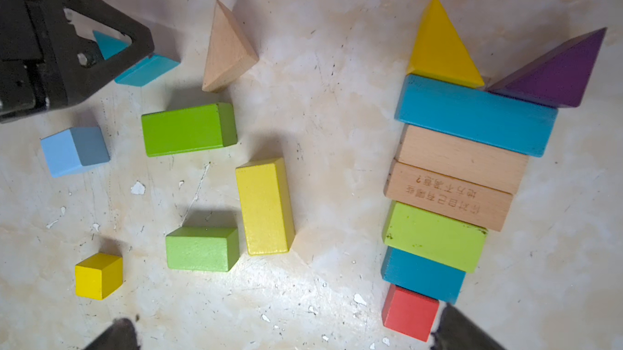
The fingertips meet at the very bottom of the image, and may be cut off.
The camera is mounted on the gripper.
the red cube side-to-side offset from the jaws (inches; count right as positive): 3.3
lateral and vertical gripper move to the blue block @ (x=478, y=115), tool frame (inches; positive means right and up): 4.7, 0.9
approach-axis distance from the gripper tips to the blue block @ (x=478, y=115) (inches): 4.9
